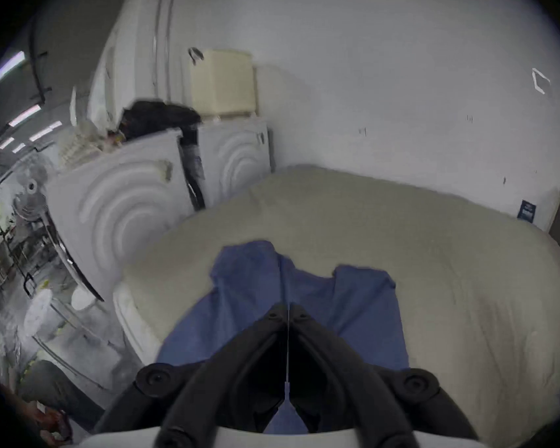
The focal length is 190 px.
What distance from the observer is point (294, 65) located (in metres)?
0.909

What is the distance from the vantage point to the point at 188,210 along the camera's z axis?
738 millimetres

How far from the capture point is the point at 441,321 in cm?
23.1

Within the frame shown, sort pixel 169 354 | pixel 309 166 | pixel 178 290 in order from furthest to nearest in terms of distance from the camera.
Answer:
pixel 309 166
pixel 178 290
pixel 169 354

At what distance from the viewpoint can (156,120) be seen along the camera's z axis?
0.554m

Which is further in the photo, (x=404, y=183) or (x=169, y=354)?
(x=404, y=183)

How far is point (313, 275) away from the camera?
380 millimetres

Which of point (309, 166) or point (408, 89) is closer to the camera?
point (408, 89)

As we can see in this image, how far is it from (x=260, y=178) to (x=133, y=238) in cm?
81.5

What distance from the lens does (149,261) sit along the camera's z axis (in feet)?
1.457

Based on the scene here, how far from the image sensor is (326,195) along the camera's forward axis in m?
0.733

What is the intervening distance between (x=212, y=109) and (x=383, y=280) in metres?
1.106

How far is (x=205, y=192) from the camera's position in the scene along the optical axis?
0.833 m

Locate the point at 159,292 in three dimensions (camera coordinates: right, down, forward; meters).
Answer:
(-0.278, 0.155, 0.353)

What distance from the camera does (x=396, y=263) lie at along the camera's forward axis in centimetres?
37.9

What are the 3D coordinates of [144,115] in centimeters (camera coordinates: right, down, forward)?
(-52.3, -41.3, 51.4)

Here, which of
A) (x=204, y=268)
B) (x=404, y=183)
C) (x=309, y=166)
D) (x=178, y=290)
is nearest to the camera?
(x=178, y=290)

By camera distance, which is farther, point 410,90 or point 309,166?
point 309,166

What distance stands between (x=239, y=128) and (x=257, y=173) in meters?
0.308

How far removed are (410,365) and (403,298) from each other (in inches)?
5.46

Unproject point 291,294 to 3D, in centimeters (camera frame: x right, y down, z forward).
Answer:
(2.2, 13.5, 34.2)

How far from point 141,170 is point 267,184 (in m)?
0.554

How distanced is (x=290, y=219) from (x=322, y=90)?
0.891 meters
